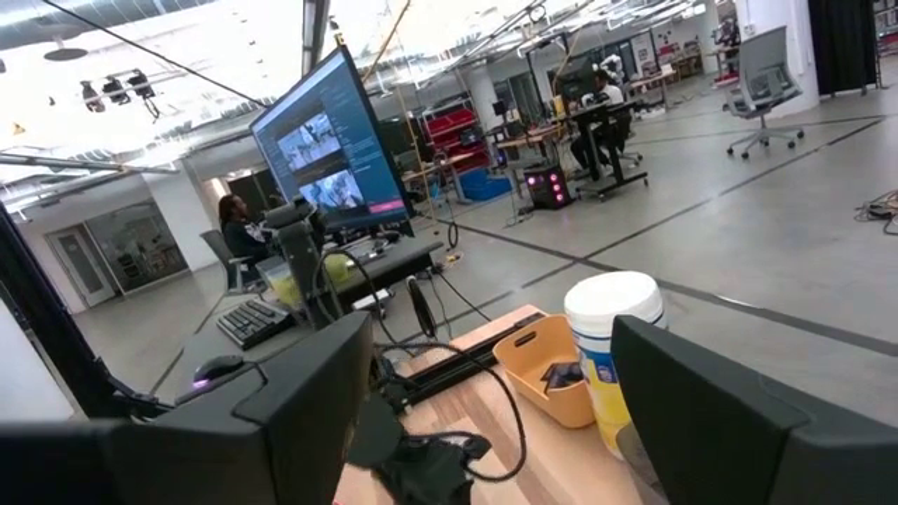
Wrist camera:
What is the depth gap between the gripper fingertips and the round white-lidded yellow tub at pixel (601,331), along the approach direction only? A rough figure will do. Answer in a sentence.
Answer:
The along-axis distance from the fingertips to the round white-lidded yellow tub at pixel (601,331) works out to 0.34 m.
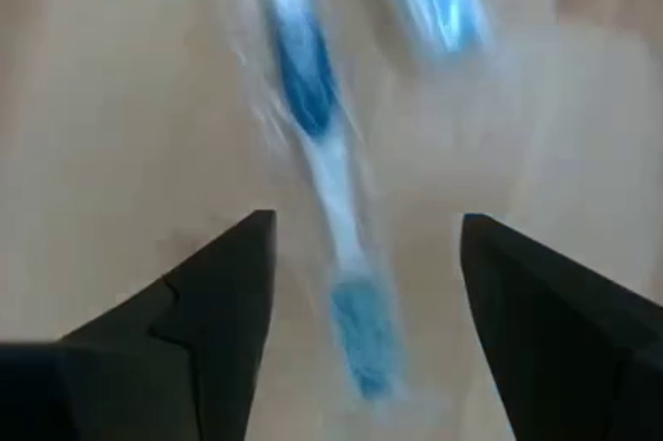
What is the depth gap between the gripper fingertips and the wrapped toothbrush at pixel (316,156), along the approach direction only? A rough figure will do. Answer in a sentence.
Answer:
The along-axis distance from the fingertips to the wrapped toothbrush at pixel (316,156) works out to 0.04 m.
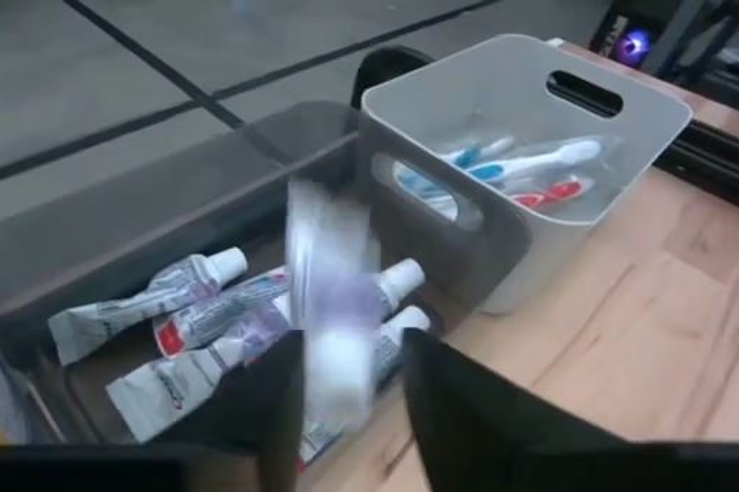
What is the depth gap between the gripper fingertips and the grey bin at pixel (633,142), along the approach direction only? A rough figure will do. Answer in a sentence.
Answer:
The along-axis distance from the fingertips to the grey bin at pixel (633,142) works out to 0.22 m.
